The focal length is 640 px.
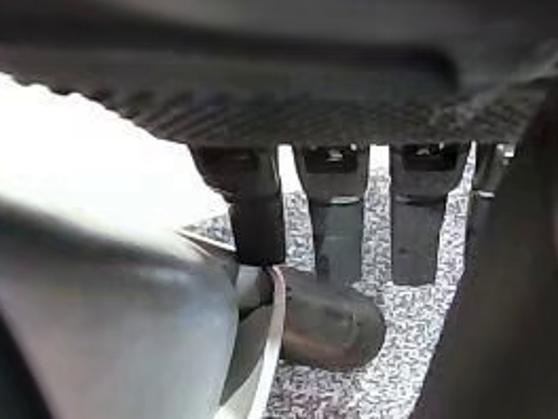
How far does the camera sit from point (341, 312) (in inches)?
20.71

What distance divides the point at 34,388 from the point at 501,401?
0.179ft

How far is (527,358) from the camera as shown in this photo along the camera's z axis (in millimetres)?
66

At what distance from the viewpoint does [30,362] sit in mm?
84

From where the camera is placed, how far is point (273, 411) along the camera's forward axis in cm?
55.7

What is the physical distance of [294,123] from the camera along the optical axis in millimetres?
81

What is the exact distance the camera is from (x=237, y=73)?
0.220ft

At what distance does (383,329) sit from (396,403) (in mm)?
68

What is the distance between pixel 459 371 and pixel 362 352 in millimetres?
474

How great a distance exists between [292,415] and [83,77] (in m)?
0.523

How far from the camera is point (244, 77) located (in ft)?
0.222

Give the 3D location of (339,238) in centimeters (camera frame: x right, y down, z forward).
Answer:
(1.7, 0.8, 17.5)

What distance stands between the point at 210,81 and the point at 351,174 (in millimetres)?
79

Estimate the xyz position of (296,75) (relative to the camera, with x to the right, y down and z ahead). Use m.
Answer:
(0.002, -0.013, 0.067)

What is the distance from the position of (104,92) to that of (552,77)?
47 millimetres

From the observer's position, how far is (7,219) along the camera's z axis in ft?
0.313

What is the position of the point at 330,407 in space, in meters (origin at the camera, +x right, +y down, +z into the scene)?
(0.046, 0.176, 0.551)

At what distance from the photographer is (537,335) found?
6.5cm
